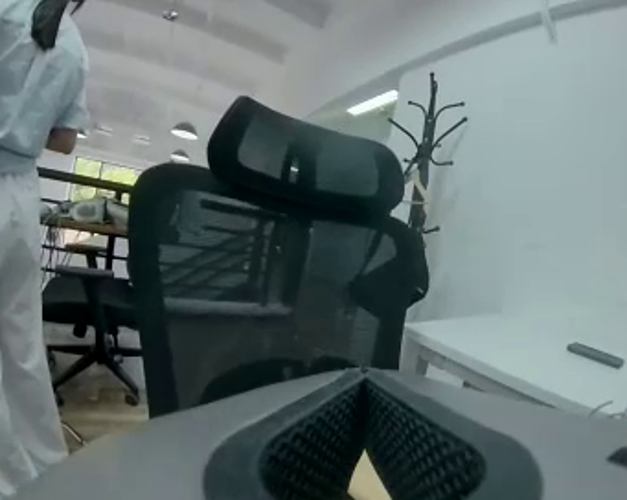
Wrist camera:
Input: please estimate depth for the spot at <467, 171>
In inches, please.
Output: 45.8 in
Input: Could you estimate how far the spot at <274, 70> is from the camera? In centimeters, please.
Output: 408.6 cm
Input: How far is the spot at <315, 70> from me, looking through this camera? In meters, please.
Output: 2.844 m
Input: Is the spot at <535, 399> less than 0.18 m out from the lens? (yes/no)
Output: no
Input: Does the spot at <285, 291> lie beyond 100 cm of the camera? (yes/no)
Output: no
